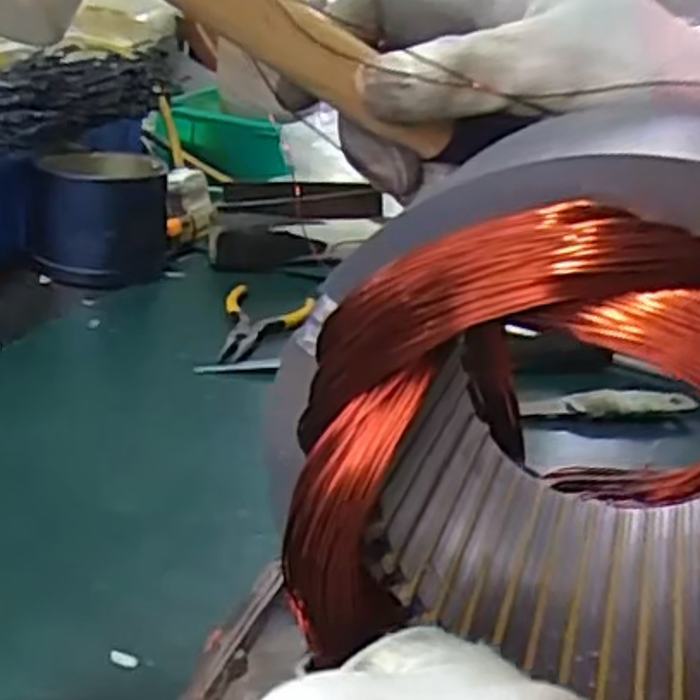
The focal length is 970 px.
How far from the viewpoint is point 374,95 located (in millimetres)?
297

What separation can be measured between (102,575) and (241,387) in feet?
0.638

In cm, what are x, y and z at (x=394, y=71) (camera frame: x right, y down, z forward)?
(1.3, -8.4, 29.4)

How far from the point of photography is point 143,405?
0.515 metres

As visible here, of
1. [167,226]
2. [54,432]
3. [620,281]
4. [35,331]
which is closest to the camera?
[620,281]

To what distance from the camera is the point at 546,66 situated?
11.38 inches

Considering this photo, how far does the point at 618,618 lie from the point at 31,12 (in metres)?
0.210

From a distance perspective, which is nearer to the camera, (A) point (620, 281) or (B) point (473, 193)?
(A) point (620, 281)

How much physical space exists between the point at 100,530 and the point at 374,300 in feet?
0.789

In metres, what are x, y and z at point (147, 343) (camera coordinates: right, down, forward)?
(-0.124, -0.004, 0.585)

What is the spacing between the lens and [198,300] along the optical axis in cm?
66.3

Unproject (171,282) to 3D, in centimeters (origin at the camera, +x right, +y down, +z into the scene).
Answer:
(-13.0, -4.9, 69.2)

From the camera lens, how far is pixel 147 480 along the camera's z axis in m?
0.443

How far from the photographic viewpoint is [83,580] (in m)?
0.366

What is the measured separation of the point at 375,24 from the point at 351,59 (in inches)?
0.94

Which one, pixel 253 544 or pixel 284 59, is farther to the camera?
pixel 253 544

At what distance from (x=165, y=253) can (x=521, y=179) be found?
1.894 ft

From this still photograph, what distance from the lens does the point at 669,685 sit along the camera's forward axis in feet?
0.779

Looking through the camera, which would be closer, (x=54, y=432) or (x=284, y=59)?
(x=284, y=59)

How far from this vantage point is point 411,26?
12.35 inches

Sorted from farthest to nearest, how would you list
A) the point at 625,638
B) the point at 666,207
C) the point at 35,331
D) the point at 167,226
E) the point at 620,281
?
the point at 167,226 > the point at 35,331 > the point at 625,638 > the point at 666,207 > the point at 620,281

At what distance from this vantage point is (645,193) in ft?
0.646

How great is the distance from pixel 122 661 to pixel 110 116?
47.6 cm
